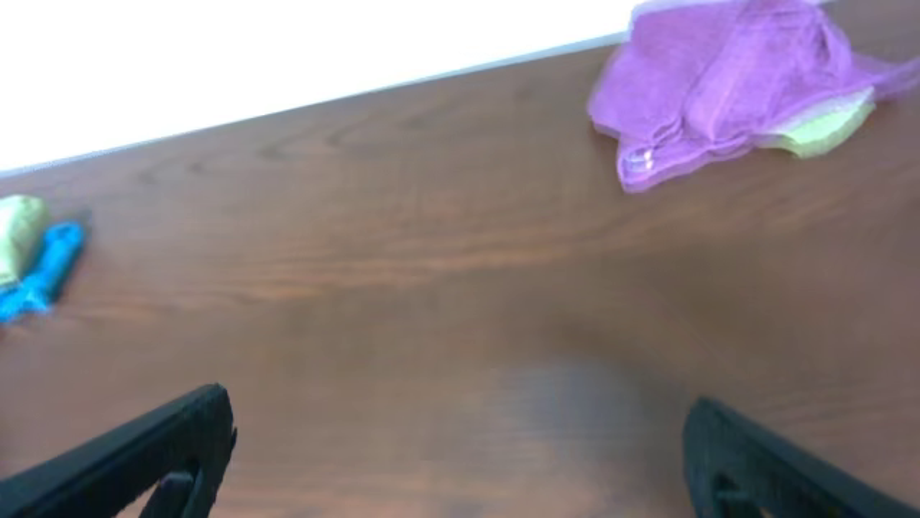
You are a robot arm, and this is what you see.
How far off is the purple cloth @ [723, 65] from the hand's fingertips?
A: 44.7 centimetres
B: 85.9 centimetres
Answer: A
